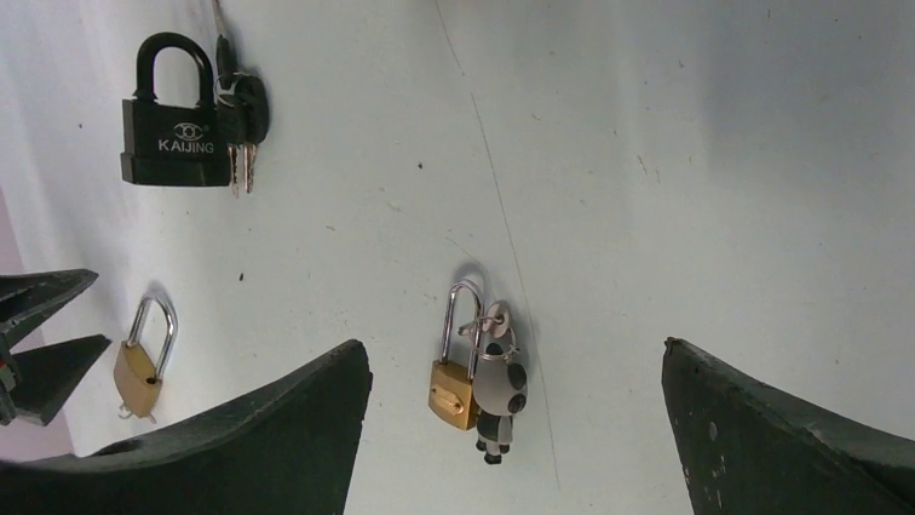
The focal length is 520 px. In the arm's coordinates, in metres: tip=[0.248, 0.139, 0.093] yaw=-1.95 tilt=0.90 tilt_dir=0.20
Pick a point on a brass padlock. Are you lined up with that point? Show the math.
Brass padlock: at (450, 394)
Spot straight below the gripper: (623, 306)
Error right in the image: about -0.083 m
Error up in the image: about -0.051 m
Image right, in the arm's axes = (cos(yaw), sin(yaw)) = (cos(-1.95), sin(-1.95)) = (-0.370, -0.929)
Image up, in the arm's axes = (-sin(yaw), cos(yaw)) = (0.929, -0.370)
Move = error right * image right + error up * image up = -0.083 * (-0.370, -0.929) + (-0.051) * (0.929, -0.370) = (-0.017, 0.096) m
Goal = tip + move = (0.248, 0.139) + (-0.017, 0.096) = (0.231, 0.235) m
Distance to move = sqrt((-0.017)^2 + 0.096^2) = 0.097 m
Lined up (within 0.02 m)? 0.097 >= 0.02, so no
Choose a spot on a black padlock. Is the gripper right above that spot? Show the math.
Black padlock: at (176, 148)
Spot straight below the gripper: (623, 306)
Error right in the image: about -0.270 m
Error up in the image: about 0.073 m
Image right, in the arm's axes = (cos(yaw), sin(yaw)) = (cos(-1.95), sin(-1.95)) = (-0.370, -0.929)
Image up, in the arm's axes = (-sin(yaw), cos(yaw)) = (0.929, -0.370)
Move = error right * image right + error up * image up = -0.270 * (-0.370, -0.929) + 0.073 * (0.929, -0.370) = (0.168, 0.224) m
Goal = tip + move = (0.248, 0.139) + (0.168, 0.224) = (0.416, 0.363) m
Distance to move = sqrt(0.168^2 + 0.224^2) = 0.280 m
Lined up (within 0.02 m)? 0.280 >= 0.02, so no
